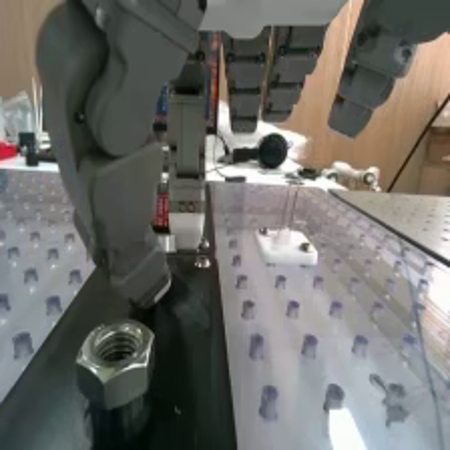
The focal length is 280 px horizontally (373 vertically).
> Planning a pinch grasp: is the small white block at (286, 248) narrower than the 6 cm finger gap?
Yes.
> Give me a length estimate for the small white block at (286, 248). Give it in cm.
Approximately 4.0 cm.
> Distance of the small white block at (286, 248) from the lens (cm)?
Approximately 19.5 cm.
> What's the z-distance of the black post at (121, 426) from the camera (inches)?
Approximately 2.9 in.
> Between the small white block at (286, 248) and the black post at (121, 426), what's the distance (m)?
Approximately 0.142 m.
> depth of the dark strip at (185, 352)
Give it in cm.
Approximately 10.2 cm.
